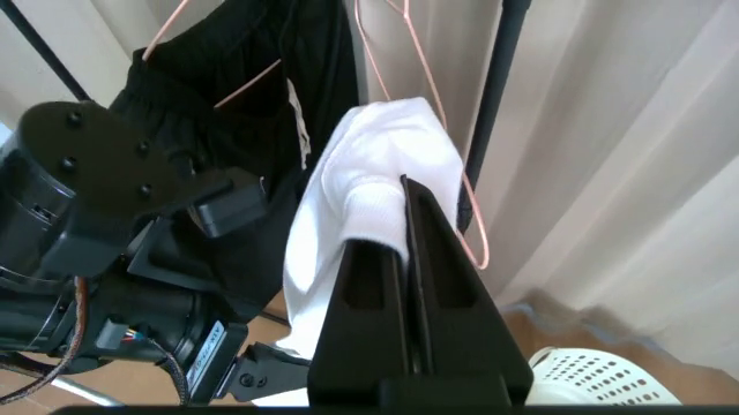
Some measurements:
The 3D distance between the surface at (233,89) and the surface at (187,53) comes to 7.6 centimeters.
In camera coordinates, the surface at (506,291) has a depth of 116.2 centimeters.
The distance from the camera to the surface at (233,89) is 52.0 centimeters.
